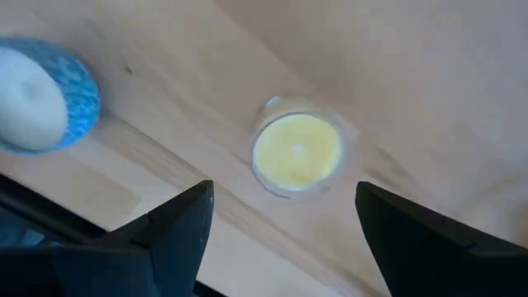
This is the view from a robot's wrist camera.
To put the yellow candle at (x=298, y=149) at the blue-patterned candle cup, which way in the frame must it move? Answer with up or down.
up
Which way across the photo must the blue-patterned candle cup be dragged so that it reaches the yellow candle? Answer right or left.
right
